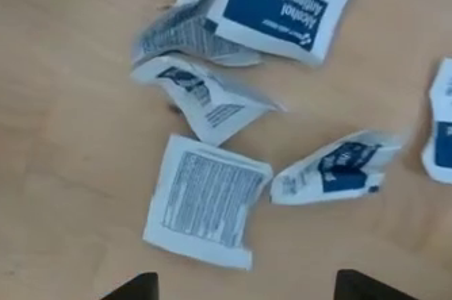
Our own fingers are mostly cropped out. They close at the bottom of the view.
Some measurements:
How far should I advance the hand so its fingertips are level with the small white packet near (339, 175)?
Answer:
Approx. 7.6 centimetres
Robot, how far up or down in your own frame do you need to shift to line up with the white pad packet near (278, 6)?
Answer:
7.1 centimetres up
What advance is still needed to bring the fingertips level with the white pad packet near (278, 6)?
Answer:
Approx. 7.6 centimetres
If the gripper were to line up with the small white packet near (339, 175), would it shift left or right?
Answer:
Right
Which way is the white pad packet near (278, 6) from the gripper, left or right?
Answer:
Right
